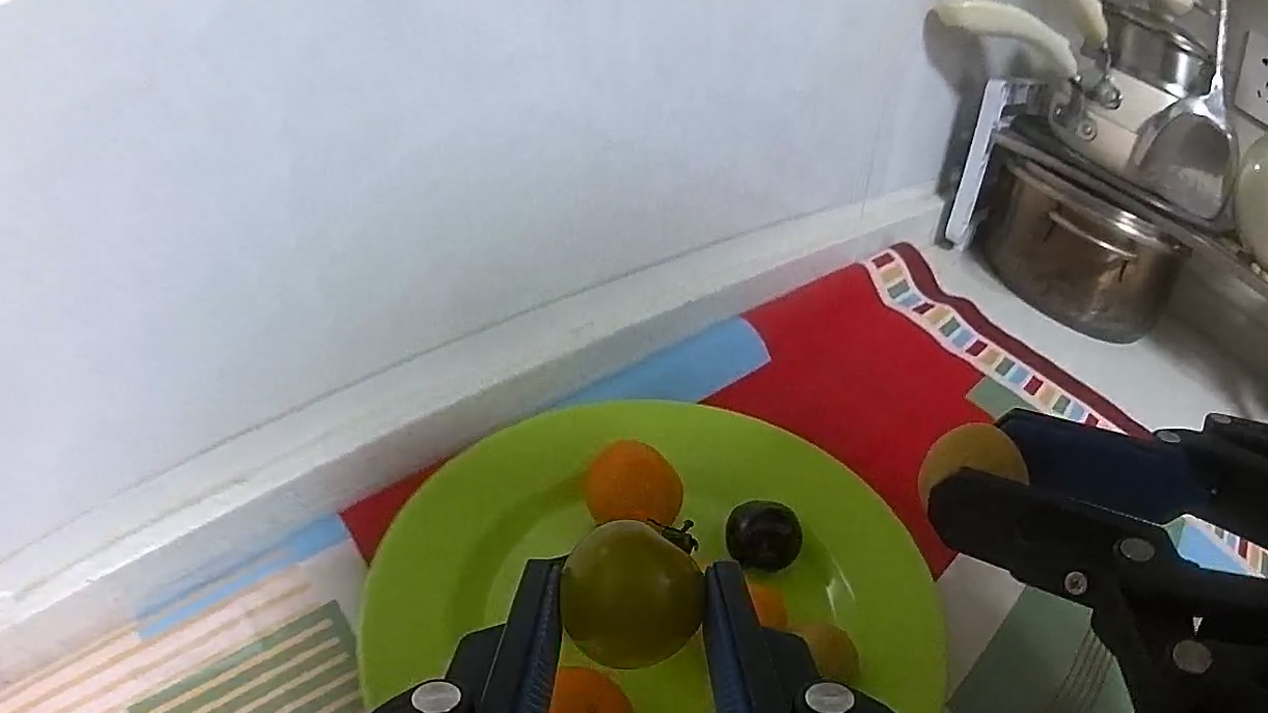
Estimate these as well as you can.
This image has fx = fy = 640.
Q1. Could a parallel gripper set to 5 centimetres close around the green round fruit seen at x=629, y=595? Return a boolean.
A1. true

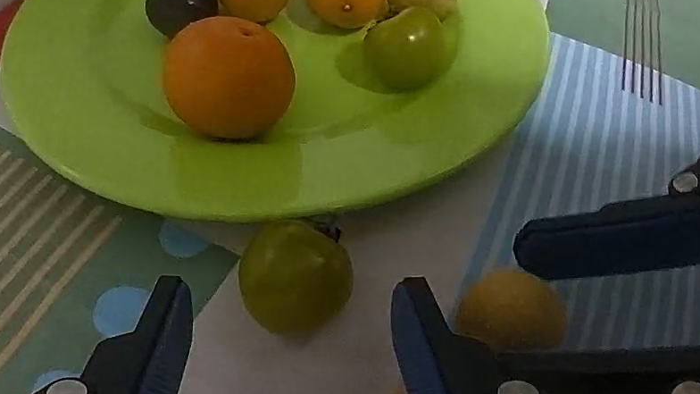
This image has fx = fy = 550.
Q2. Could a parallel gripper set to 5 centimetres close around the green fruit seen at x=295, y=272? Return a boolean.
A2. true

